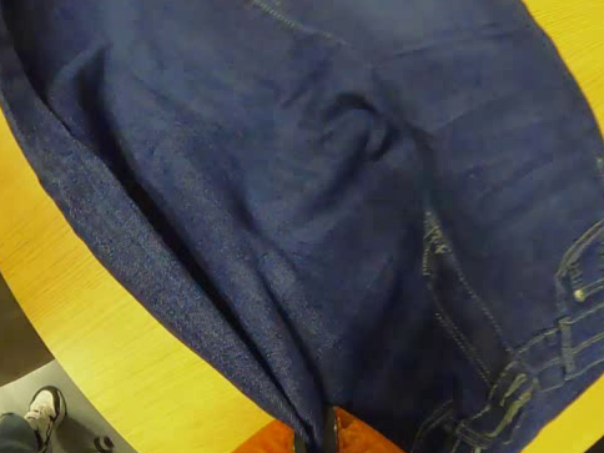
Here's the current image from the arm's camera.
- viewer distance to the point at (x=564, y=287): 230mm
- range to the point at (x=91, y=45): 203mm
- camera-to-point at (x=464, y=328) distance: 224mm
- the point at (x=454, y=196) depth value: 226mm
